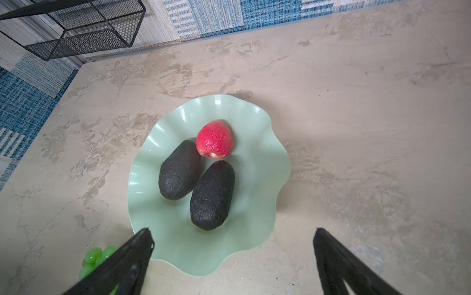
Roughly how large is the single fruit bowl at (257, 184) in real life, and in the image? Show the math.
Actual size ≈ 21.4 cm
Edge pixels: (131, 227), (279, 140)
Size in pixels = √((279 - 131)² + (227 - 140)²) = 172 px
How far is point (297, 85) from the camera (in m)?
0.310
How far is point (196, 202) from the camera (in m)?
0.215
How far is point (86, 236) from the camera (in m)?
0.303
